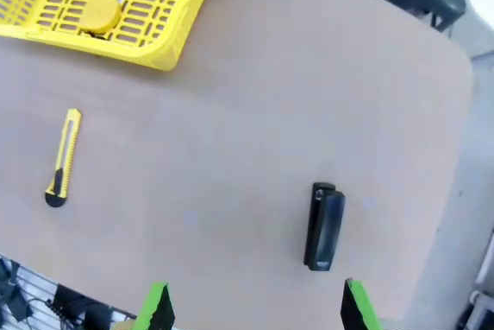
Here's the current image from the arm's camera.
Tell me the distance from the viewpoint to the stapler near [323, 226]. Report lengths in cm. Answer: 38.7
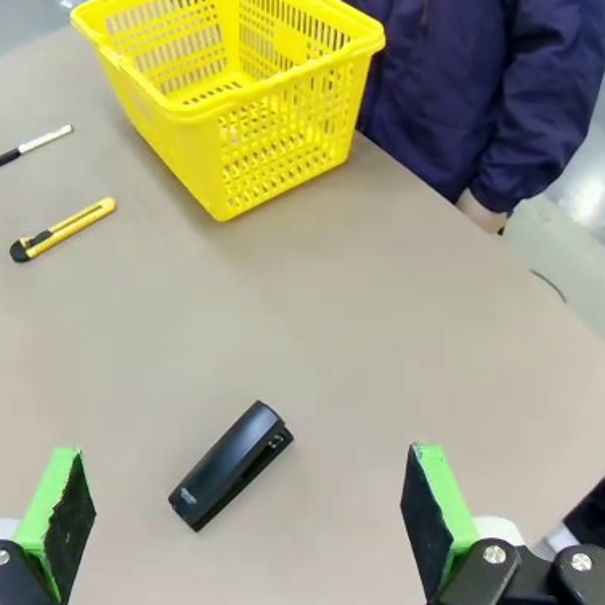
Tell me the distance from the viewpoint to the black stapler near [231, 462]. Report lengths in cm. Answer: 44.6
